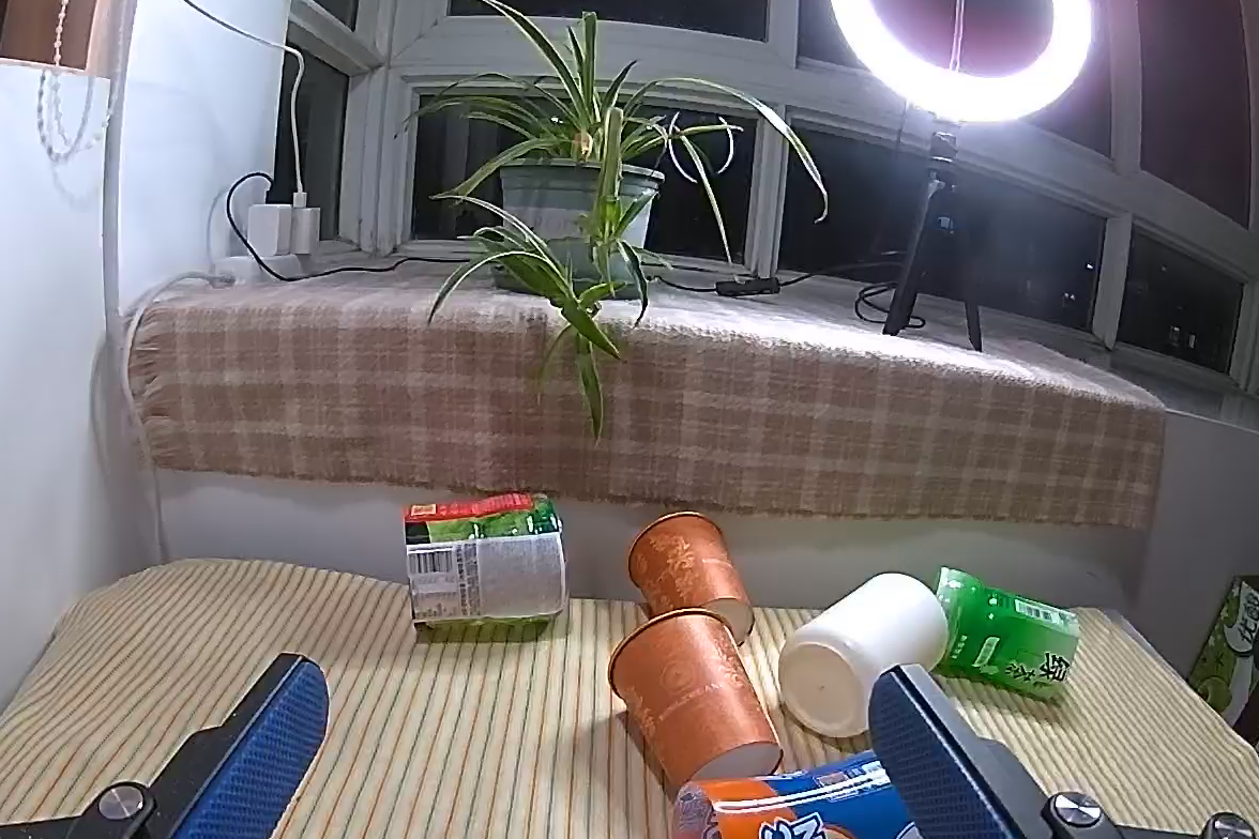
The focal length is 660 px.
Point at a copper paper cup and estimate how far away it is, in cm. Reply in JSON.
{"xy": [676, 673], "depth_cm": 30.8}
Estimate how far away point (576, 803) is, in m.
0.294
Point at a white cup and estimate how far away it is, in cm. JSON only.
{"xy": [890, 621], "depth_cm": 34.3}
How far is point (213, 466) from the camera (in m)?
0.473
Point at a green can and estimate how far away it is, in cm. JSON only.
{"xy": [1009, 640], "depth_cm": 36.8}
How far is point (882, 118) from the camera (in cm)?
103.2
